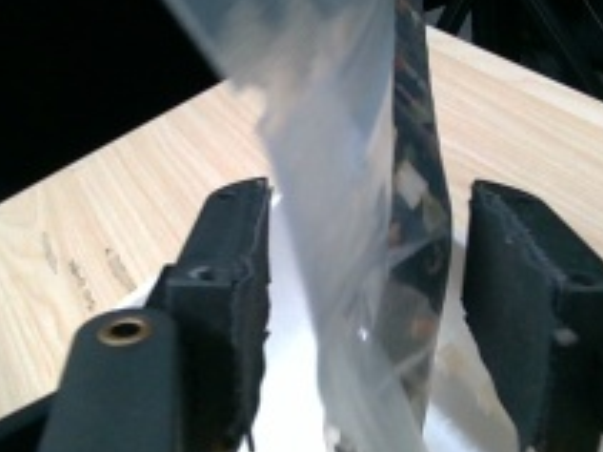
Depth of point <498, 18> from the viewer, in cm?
134.3 centimetres
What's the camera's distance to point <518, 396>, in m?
0.083 metres
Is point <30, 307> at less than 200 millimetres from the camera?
no
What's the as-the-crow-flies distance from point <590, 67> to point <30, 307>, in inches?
51.3 inches
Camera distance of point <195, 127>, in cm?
49.2 centimetres
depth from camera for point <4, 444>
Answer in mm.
65 millimetres
